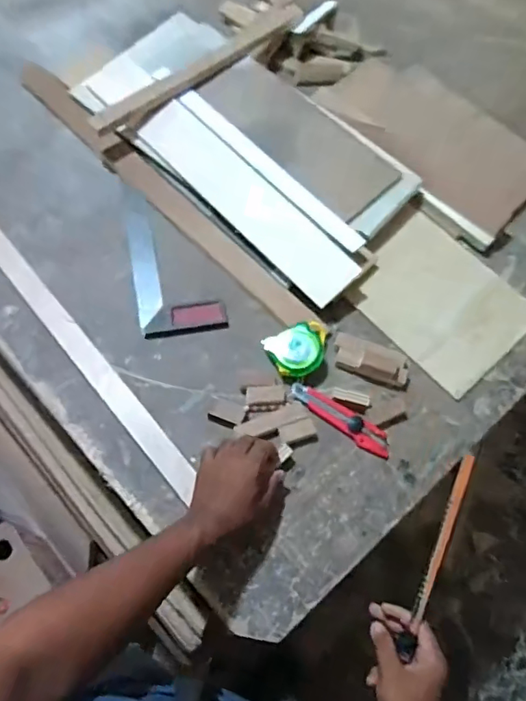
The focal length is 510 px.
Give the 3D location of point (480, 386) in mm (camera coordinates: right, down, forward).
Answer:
(318, 57, 769)

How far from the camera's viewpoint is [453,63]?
3.568ft

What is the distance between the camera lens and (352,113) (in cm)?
96.2

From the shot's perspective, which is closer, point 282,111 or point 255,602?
point 255,602

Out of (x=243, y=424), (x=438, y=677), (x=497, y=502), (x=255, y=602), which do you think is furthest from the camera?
(x=497, y=502)

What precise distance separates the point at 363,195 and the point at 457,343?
290 millimetres

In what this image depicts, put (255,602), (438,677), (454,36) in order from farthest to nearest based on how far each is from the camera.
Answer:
1. (454,36)
2. (255,602)
3. (438,677)

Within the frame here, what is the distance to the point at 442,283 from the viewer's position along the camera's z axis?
82.6 cm

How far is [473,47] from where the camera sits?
109.5 cm

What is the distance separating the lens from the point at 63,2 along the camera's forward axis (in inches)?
41.46

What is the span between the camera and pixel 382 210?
0.832m

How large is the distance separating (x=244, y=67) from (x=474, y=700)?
5.242 feet

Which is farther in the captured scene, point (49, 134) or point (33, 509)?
point (33, 509)

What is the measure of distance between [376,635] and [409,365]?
365 mm

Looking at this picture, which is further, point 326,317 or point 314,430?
point 326,317

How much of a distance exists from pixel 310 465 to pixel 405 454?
13.3 centimetres

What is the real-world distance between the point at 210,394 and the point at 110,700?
1.340 feet

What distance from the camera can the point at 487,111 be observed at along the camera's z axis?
1070mm

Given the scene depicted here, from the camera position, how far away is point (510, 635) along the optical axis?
139.2 cm

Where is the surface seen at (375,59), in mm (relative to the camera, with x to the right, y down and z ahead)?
(206, -530, 1039)

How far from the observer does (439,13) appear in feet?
3.633

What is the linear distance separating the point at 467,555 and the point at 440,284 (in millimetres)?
1034

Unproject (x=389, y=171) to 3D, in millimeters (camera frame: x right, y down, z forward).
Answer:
(199, -276, 865)
